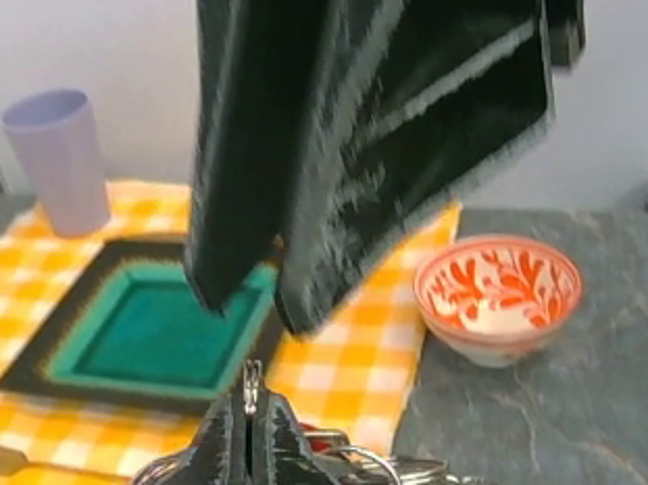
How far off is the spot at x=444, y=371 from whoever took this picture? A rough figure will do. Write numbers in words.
Five hundred ninety-nine millimetres.
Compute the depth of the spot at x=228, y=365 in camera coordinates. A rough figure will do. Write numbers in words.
Six hundred six millimetres.
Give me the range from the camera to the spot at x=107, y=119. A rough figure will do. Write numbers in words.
Eight hundred eighty millimetres.
